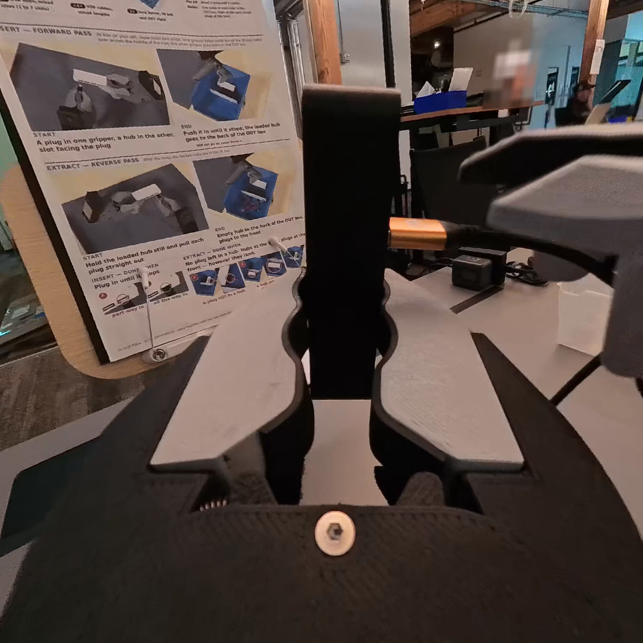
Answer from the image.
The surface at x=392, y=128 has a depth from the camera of 3.1 in.
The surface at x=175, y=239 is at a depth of 15.3 in.
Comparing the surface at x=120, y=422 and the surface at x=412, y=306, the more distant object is the surface at x=412, y=306.
